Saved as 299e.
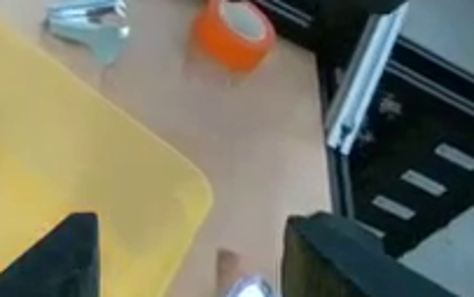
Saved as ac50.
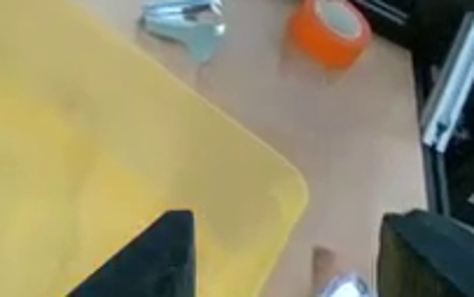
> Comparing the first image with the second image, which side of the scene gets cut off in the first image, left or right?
Left
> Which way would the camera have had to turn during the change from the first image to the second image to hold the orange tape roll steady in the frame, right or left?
Right
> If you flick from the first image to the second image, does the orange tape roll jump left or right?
Right
